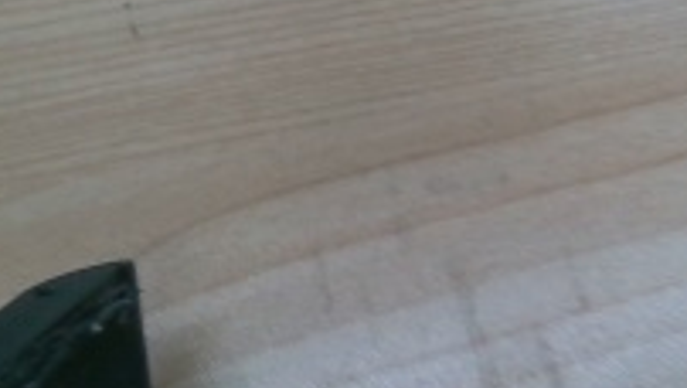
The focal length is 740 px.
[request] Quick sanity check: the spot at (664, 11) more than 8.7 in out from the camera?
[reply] nope
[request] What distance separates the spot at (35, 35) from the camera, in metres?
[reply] Around 0.132 m.
